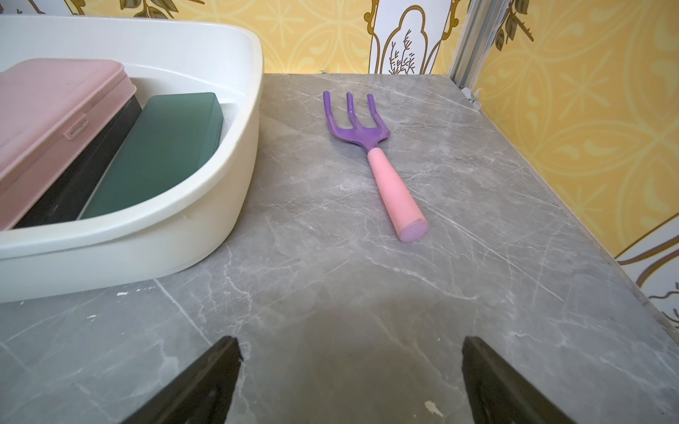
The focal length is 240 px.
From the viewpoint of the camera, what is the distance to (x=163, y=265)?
15.0 centimetres

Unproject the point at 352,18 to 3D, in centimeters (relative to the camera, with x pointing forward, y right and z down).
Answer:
(38.7, 1.2, -29.5)

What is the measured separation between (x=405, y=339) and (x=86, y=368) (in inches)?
7.53

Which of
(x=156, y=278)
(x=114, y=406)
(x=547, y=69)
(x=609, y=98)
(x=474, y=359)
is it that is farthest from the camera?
(x=547, y=69)

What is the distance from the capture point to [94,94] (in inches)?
8.38

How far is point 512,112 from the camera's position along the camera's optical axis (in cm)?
37.7

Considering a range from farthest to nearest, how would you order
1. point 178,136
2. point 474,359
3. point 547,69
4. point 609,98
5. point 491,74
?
1. point 491,74
2. point 547,69
3. point 609,98
4. point 178,136
5. point 474,359

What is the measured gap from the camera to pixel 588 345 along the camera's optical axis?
166 millimetres

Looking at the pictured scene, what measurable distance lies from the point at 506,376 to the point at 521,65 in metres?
0.439

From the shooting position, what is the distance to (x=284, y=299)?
0.557 ft

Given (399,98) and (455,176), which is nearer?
(455,176)

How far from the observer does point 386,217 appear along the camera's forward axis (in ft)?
0.724

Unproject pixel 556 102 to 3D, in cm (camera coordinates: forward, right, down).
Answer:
(31.2, 27.7, -13.5)

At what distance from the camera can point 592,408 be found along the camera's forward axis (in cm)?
14.4

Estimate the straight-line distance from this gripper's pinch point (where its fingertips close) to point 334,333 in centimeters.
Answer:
6.9

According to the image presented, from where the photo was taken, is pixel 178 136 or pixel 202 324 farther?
pixel 178 136

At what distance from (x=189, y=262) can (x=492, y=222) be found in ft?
0.841

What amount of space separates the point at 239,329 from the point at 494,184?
0.274 metres

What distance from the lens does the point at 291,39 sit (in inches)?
15.51

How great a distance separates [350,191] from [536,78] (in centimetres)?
32.3

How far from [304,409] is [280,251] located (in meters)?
0.098

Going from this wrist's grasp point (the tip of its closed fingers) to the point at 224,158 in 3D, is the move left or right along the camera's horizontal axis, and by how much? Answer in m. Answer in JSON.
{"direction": "left", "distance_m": 0.068}

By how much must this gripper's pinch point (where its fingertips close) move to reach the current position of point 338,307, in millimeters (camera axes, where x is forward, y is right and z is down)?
(74, -4, 12)

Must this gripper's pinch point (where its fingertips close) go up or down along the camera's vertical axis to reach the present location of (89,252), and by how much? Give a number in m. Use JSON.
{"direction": "up", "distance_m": 0.033}

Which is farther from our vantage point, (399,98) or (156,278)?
(399,98)

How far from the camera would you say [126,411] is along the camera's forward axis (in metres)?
0.128

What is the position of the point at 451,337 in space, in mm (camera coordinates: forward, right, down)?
(164, 73, 79)
